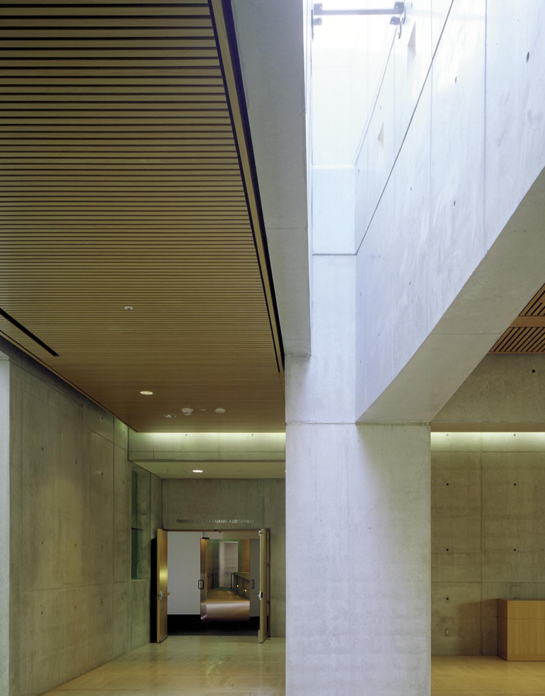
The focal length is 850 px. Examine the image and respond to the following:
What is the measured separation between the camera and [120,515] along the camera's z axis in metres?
16.5

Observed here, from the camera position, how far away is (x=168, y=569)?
79.0 feet

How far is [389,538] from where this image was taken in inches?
386

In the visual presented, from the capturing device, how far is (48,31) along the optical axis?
150 inches

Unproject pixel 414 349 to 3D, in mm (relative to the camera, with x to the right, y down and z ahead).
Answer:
(1096, 12, 6523)

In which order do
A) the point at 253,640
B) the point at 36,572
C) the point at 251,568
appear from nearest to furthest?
the point at 36,572
the point at 253,640
the point at 251,568

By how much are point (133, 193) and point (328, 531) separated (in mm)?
5565

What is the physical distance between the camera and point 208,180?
17.6 feet

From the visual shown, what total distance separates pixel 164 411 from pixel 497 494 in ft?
20.3

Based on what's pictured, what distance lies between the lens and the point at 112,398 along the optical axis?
13.7 m

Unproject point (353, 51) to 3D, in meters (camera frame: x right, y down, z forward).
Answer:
(1.00, -3.64, 10.41)

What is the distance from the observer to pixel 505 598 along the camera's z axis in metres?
15.0

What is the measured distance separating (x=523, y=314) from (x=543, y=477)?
298 inches

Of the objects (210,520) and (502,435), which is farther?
(210,520)

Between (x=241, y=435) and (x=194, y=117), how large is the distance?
1351 cm

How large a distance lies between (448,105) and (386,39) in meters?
3.18

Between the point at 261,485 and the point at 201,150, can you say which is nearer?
the point at 201,150

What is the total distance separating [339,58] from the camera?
1068 cm

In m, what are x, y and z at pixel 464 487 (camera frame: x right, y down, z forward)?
(3.50, 2.55, 15.39)

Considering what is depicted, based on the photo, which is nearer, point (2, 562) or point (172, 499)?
point (2, 562)

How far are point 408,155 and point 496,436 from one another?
31.4ft

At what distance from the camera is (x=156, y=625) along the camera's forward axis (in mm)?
18595

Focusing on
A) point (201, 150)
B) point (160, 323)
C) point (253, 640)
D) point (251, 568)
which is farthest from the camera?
point (251, 568)
